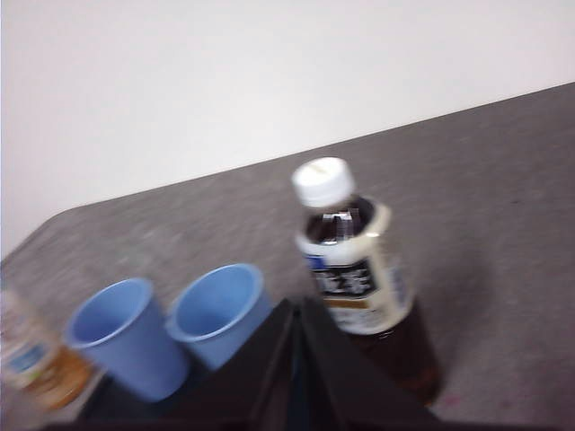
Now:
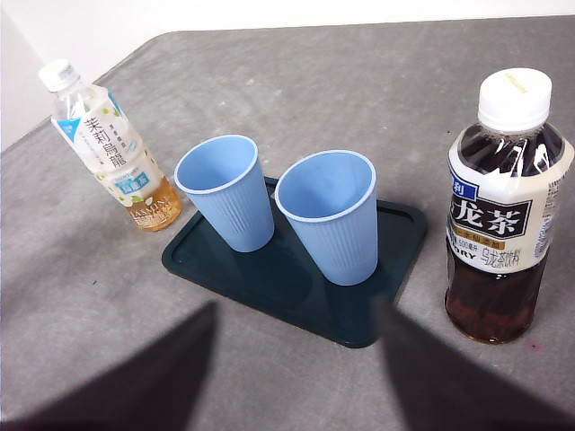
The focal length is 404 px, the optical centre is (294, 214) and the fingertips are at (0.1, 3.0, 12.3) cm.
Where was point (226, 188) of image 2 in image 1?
[125, 329]
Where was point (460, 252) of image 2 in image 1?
[342, 324]
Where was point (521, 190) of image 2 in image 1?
[356, 249]
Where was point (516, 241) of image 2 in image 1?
[377, 297]
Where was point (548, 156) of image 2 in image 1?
[363, 216]
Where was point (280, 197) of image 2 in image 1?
[179, 323]
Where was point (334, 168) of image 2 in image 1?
[224, 283]
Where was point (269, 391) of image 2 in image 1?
out of view
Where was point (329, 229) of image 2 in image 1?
[227, 338]
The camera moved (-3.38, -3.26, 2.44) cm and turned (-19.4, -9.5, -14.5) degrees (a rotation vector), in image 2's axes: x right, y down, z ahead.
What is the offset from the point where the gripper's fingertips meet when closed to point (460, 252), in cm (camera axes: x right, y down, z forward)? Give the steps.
Match in image 1: (342, 324)
Lens distortion: small
With the camera's turn undone = (342, 324) rotated by (19.4, 9.5, 14.5) degrees = (397, 204)
Shift in x = 397 - 460 = -63 px
Pixels from centre = 397 - 294 = 103 px
Depth = (focal length · move right - pixels from centre · move ahead) / shift = (404 · (-3.38) - 103 · 2.44) / (-63) = (-1365.52 - 251.32) / (-63) = -1616.84 / (-63) = 25.7 cm
Right of the camera = (x - centre x) · depth / focal length = (460 - 294) · 25.7 / 404 = 10.6 cm
Down from the camera = (y - centre y) · depth / focal length = (252 - 214) · 25.7 / 404 = 2.4 cm
From the fingertips = (right, down, depth) - fingertips = (10.6, 2.4, 25.7) - (0.1, 3.0, 12.3) = (10.5, -0.6, 13.4) cm
Would the fingertips close on that exact spot? no
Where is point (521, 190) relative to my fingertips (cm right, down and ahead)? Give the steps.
Match in image 1: (356, 249)
Lens distortion: small
With the camera's turn undone = (356, 249) rotated by (19.4, 9.5, 14.5) degrees = (436, 134)
Shift in x = 436 - 521 = -85 px
Pixels from centre = 436 - 294 = 142 px
Depth = (focal length · move right - pixels from centre · move ahead) / shift = (404 · (-3.38) - 142 · 2.44) / (-85) = (-1365.52 - 346.48) / (-85) = -1712 / (-85) = 20.1 cm
Right of the camera = (x - centre x) · depth / focal length = (521 - 294) · 20.1 / 404 = 11.3 cm
Down from the camera = (y - centre y) · depth / focal length = (190 - 214) · 20.1 / 404 = -1.2 cm
From the fingertips = (right, down, depth) - fingertips = (11.3, -1.2, 20.1) - (0.1, 3.0, 12.3) = (11.2, -4.2, 7.8) cm
Would the fingertips close on that exact spot? no
